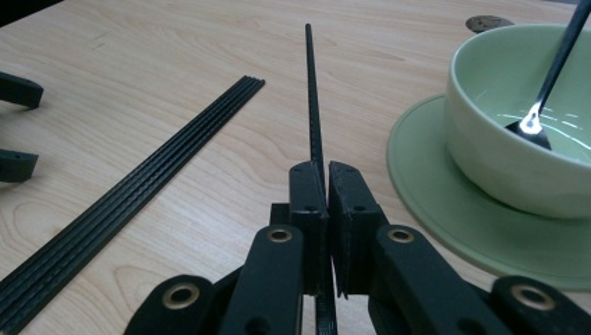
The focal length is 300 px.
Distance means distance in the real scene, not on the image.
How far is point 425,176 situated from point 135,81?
0.907 ft

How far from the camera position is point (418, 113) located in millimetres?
234

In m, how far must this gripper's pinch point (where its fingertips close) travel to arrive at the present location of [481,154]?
0.091

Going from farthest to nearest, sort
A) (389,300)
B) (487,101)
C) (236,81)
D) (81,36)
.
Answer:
(81,36), (236,81), (487,101), (389,300)

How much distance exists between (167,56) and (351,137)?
22.3 centimetres

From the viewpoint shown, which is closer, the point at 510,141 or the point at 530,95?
the point at 510,141

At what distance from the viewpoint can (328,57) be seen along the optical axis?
0.989 feet

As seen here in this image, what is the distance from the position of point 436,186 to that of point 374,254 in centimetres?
13.8

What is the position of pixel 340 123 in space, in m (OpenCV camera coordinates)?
(0.036, -0.034, 0.240)

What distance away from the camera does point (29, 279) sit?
0.169 meters

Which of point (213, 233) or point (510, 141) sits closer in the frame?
point (510, 141)

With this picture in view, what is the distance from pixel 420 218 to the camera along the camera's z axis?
0.178 metres

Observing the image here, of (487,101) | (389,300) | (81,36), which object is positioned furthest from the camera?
(81,36)

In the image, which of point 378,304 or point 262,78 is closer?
point 378,304

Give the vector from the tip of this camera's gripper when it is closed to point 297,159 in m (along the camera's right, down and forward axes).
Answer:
(-0.007, -0.012, 0.106)

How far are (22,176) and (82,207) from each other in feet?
0.169

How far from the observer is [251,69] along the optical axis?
11.67 inches

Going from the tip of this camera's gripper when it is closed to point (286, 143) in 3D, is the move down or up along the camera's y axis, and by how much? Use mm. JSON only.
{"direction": "up", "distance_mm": 25}

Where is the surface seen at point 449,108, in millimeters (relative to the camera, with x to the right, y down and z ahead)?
(84, -32, 163)

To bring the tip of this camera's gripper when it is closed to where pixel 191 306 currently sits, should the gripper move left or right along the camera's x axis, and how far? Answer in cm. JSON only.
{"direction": "left", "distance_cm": 2.7}

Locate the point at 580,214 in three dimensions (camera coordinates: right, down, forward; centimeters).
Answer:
(13.3, 2.2, 14.0)

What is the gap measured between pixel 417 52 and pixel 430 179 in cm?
16.3

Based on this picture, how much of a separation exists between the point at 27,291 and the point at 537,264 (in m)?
0.273

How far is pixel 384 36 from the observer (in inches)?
12.64

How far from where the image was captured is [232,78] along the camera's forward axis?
0.946 ft

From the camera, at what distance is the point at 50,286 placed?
6.52 inches

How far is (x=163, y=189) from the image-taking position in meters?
0.209
